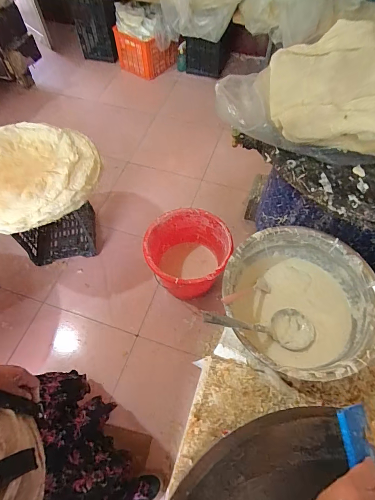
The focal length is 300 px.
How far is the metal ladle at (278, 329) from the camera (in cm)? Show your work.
Endpoints: (203, 312), (309, 347)
Real size ≈ 27.8 cm
Size in the image = √((309 − 203)² + (347 − 312)²) = 112 px
Depth = focal length × real size / size in the image = 300 × 27.8 / 112 = 74.5 cm
